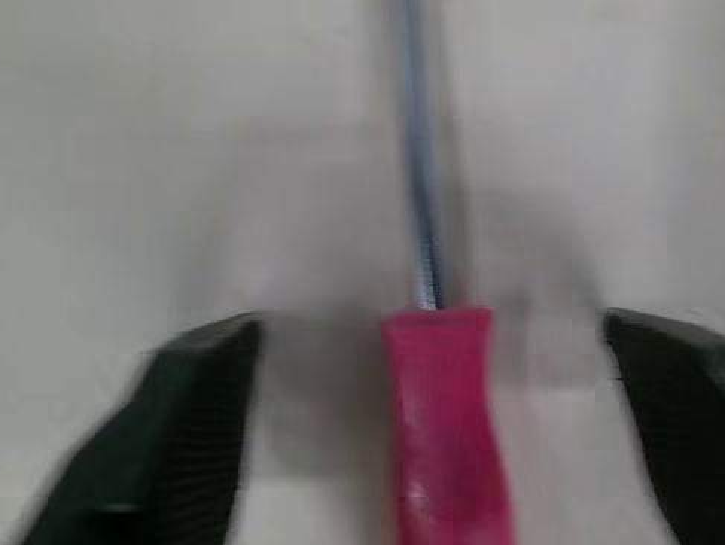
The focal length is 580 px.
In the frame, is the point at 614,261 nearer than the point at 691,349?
No

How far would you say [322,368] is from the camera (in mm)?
100

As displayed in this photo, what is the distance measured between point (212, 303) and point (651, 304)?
77 millimetres

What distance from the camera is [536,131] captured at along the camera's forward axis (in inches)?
3.95

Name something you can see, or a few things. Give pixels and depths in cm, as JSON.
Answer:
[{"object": "pink-handled screwdriver", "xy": [453, 445], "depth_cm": 8.7}]

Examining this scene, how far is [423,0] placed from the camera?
0.10 metres

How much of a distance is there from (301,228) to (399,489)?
0.05 metres

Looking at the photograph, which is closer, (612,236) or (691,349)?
(691,349)

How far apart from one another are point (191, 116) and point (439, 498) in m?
0.07

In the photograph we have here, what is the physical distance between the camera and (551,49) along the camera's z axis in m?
0.10

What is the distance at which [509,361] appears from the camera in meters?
0.10

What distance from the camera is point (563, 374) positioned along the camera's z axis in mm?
100

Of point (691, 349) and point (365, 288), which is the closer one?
point (691, 349)

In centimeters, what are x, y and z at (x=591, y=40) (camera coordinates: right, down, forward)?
(4.0, -4.1, 10.1)

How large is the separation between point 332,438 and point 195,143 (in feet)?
0.18

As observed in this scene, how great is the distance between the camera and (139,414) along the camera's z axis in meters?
0.07

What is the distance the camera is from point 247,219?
0.10m

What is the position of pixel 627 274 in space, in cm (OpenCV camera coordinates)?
(4.7, 0.0, 10.0)
